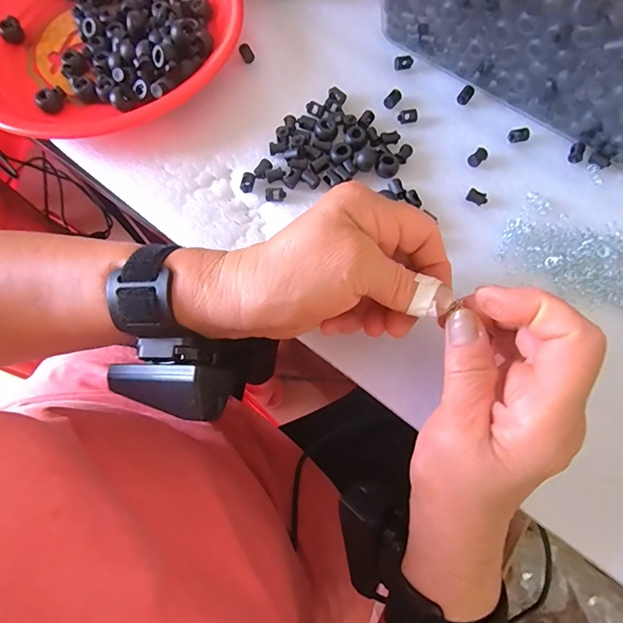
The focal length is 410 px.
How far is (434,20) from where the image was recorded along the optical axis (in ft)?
1.011

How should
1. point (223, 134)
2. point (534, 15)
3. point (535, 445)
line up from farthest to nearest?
point (223, 134)
point (534, 15)
point (535, 445)

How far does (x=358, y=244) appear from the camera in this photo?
7.60 inches

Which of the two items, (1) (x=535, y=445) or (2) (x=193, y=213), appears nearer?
(1) (x=535, y=445)

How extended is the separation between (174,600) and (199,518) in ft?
0.180

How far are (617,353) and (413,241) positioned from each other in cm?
16.9

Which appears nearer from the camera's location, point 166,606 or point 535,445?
point 535,445

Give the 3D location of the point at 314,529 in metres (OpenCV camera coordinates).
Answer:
(0.003, 0.213, 0.404)

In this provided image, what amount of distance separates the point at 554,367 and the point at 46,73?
1.393 feet

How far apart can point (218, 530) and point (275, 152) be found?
0.872ft

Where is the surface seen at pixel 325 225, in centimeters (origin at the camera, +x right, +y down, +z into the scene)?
(0.7, -4.0, 19.4)

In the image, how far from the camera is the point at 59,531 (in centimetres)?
19.2

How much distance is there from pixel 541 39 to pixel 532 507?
297mm

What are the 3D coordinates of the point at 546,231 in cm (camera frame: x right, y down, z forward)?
(16.8, -5.7, 29.5)

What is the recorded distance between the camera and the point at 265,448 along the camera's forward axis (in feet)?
1.438

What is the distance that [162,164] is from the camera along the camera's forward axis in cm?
31.5

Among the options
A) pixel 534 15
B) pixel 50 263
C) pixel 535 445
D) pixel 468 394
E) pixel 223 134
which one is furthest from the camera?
pixel 223 134

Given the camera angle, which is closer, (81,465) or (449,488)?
(449,488)

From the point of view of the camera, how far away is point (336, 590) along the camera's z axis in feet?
1.266

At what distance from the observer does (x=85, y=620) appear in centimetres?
17.7

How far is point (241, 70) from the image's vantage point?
1.131ft

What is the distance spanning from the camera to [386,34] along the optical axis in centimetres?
35.0

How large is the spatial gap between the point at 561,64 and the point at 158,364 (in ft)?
1.059
